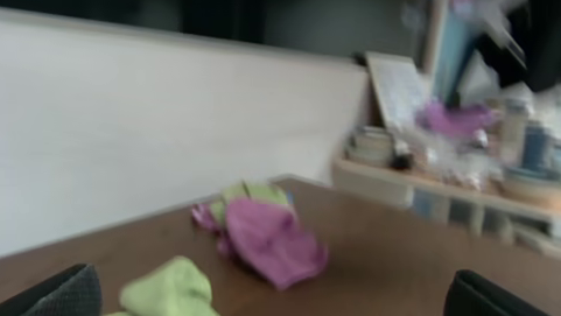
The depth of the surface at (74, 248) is 24 in.
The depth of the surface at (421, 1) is 85 in.
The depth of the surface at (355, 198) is 41 in.
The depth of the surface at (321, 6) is 53 in.
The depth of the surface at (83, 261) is 23 in.
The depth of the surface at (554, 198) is 47 in.
